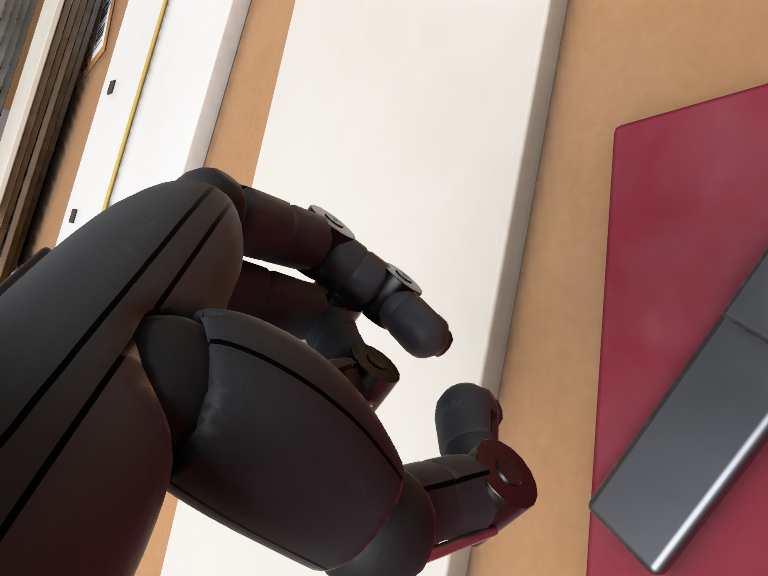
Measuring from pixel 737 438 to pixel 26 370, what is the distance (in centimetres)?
18.2

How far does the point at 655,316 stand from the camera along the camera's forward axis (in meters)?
0.22

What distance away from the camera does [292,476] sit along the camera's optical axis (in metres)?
0.08

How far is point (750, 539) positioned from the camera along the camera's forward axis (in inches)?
7.21

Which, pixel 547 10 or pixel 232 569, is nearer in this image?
pixel 547 10

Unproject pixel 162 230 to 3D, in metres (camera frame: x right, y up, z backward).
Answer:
(-0.032, 0.008, -0.094)

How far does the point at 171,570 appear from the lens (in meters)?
0.42

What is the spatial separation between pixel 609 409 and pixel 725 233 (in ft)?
0.22

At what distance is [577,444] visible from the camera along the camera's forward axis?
238mm

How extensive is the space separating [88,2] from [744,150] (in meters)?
1.06

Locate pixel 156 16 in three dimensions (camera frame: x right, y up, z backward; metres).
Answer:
(-0.255, 0.304, -0.739)

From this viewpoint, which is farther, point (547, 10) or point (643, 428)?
point (547, 10)

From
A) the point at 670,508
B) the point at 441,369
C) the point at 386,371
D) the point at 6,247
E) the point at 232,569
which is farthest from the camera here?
the point at 6,247

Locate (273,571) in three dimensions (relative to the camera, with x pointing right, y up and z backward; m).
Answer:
(-0.056, -0.144, -0.335)

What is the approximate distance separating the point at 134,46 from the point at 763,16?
72.7 cm

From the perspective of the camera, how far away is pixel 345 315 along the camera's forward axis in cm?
14.9

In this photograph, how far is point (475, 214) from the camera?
28.6 cm

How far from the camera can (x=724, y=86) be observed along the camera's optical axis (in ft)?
0.75

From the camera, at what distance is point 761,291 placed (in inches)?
7.05

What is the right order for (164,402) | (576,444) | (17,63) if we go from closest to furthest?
(164,402)
(576,444)
(17,63)

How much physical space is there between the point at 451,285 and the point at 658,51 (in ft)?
0.40

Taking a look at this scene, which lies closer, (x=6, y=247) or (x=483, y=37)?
(x=483, y=37)

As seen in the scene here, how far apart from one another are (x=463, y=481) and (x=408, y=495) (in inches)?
0.62
